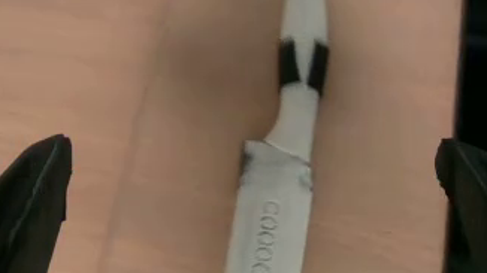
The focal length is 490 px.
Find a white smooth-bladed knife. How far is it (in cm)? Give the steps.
Location: (272, 214)
Opposite edges: (237, 194), (310, 205)
Size in pixels = √((310 - 237)² + (205 - 194)²) = 74 px
Real size ≈ 4.5 cm
Distance = focal length · real size / size in pixels = 490 · 4.5 / 74 = 29.8 cm
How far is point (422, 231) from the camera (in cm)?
30.3
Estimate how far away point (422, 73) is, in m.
0.333
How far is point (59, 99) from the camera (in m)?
0.342
